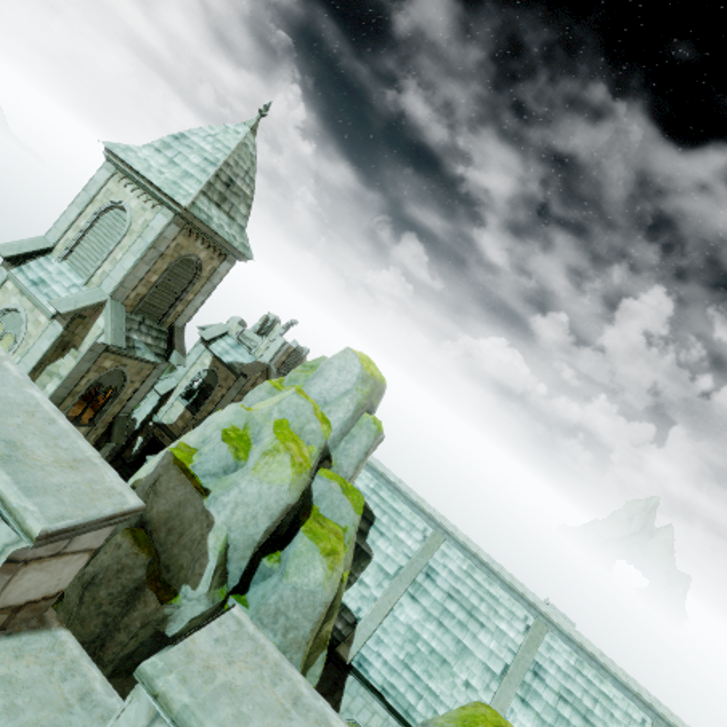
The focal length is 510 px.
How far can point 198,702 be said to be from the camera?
2341 mm

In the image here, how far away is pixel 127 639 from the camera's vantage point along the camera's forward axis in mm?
12493

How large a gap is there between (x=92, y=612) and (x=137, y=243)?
48.3 ft

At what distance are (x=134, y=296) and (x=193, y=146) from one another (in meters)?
7.28

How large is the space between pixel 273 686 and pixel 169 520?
11712 millimetres

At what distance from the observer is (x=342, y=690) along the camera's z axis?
2133 centimetres

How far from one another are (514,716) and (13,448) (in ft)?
79.6

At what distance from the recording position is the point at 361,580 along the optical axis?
23676 millimetres

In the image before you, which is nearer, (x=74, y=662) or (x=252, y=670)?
(x=252, y=670)

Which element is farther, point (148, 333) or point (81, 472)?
point (148, 333)

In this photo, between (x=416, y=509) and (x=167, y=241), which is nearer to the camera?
(x=167, y=241)

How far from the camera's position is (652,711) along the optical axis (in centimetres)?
2187

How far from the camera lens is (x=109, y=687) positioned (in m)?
3.07

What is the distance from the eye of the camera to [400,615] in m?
23.0

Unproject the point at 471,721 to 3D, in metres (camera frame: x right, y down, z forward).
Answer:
(2.60, 8.53, 12.44)

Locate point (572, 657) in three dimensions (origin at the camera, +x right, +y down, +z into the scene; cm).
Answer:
(941, 1313, 2298)

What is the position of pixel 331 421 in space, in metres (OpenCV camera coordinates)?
(-1.06, 1.91, 17.63)

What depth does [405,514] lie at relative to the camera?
26.1m

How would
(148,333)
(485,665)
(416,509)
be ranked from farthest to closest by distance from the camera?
(416,509) > (148,333) > (485,665)

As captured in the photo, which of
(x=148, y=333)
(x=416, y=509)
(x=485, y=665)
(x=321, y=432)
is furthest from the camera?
(x=416, y=509)

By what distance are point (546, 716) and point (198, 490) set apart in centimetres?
1818

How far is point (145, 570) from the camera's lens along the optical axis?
12.6 metres

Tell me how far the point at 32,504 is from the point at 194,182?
22297 millimetres
